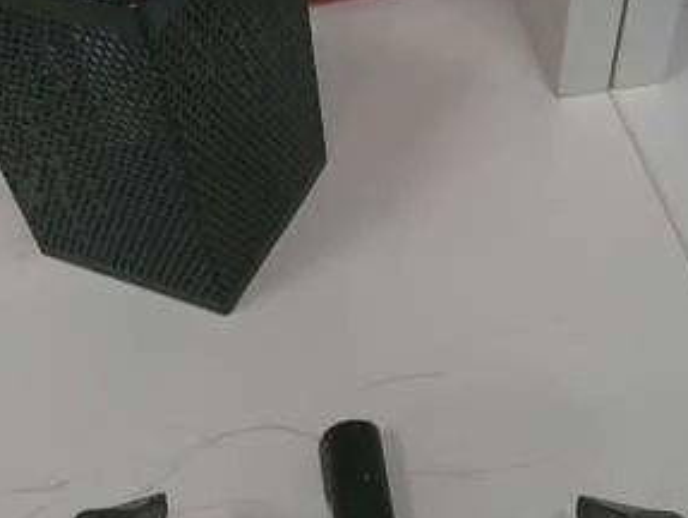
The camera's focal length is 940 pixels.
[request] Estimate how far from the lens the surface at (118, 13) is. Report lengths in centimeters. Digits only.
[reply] 19.6
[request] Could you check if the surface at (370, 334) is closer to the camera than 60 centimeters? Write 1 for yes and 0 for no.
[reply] 1
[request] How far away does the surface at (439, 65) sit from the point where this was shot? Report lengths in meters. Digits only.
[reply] 0.336
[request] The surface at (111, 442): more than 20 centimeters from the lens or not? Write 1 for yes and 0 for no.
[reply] 1
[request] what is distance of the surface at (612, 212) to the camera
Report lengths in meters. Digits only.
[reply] 0.287
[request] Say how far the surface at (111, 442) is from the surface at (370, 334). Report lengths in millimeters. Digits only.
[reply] 77
